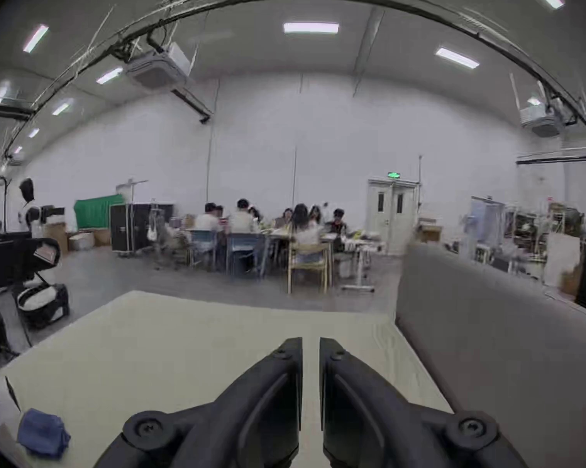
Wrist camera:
> Along the viewing direction, how far away is pixel <471, 394>?
0.41 meters.
> what is distance between pixel <334, 308> and pixel <381, 196>
4.35 meters.
> Depth estimate for pixel <400, 176>, please.
5.69 meters.
